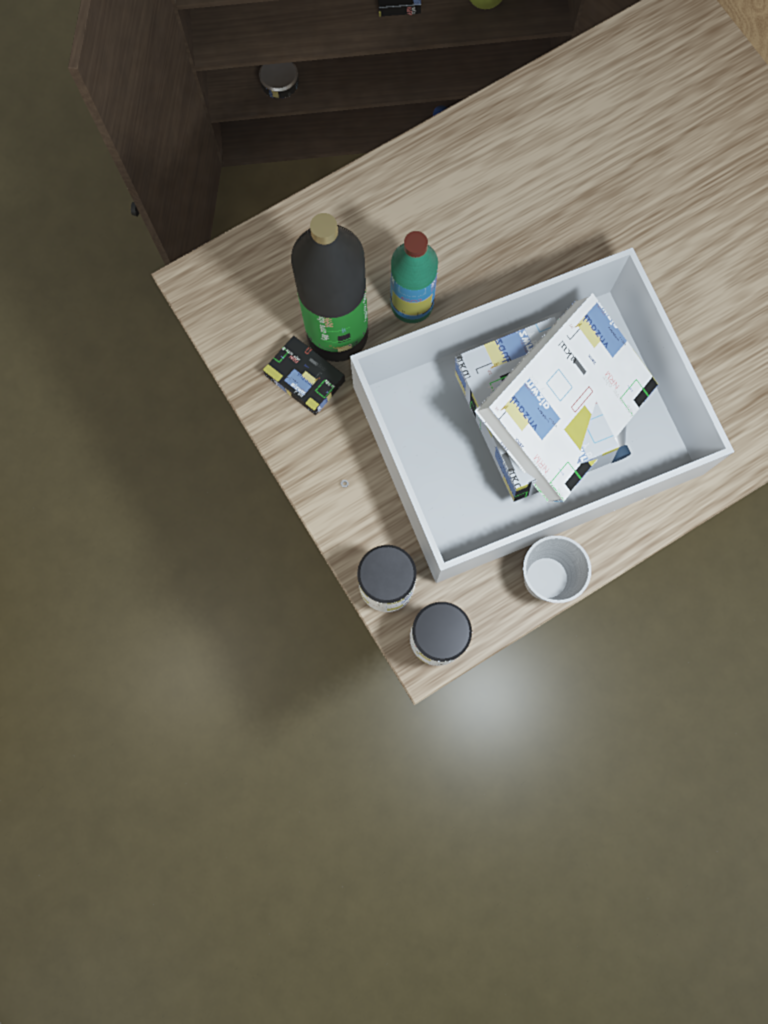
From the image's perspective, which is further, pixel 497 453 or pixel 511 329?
pixel 511 329

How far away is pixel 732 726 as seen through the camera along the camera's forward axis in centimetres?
205.7

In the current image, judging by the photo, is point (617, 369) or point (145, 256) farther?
point (145, 256)

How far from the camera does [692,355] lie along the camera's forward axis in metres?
1.373

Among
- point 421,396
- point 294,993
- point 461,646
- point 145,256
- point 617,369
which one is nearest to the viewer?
point 461,646

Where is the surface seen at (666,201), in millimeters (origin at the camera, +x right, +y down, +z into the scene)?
(414, -455, 1421)

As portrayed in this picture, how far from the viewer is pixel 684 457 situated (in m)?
1.340

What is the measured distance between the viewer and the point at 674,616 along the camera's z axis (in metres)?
2.104

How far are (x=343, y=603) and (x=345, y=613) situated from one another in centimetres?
2.2

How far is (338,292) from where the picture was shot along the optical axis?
1.151 meters

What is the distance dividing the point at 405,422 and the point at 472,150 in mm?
433

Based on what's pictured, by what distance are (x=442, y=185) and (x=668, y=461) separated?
520mm

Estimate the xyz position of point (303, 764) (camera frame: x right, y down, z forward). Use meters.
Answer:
(-0.170, 0.532, 2.044)

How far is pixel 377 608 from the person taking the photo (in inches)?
50.14

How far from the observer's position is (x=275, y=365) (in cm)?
134.3

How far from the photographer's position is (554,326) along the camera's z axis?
1257 millimetres

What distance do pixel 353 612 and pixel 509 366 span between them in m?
0.964
